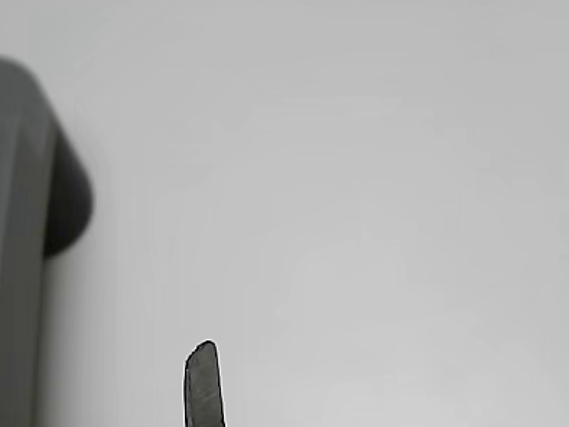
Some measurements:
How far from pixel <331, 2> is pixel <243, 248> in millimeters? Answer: 107
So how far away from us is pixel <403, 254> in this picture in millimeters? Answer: 313
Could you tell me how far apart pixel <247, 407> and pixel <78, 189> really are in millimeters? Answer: 93
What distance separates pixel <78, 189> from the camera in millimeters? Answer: 325
